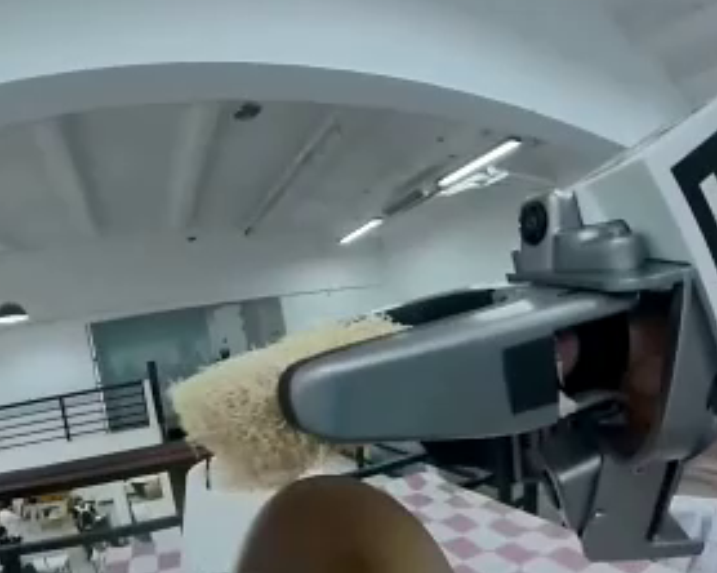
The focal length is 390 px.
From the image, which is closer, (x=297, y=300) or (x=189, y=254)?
(x=189, y=254)

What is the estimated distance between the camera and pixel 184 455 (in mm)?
954

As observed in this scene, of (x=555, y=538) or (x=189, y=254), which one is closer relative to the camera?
(x=555, y=538)

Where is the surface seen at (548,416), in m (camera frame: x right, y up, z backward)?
(0.056, -0.034, -0.110)

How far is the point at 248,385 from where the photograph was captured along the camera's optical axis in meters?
0.124

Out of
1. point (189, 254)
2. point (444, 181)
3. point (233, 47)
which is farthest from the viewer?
point (189, 254)

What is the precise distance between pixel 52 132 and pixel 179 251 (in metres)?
3.436

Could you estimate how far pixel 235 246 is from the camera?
688.0 centimetres

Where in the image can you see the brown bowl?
(349, 545)

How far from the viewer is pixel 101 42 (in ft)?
3.329

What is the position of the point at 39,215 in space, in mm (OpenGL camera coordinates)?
(-4228, 1247, -4305)

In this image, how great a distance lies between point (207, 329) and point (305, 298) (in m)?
1.948

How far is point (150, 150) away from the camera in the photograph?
13.636ft

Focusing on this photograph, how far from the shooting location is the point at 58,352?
515.1 centimetres

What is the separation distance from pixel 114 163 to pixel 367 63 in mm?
3908

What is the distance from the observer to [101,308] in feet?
18.107

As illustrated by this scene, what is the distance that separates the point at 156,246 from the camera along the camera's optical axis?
6.117m

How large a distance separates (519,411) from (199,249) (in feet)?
23.035
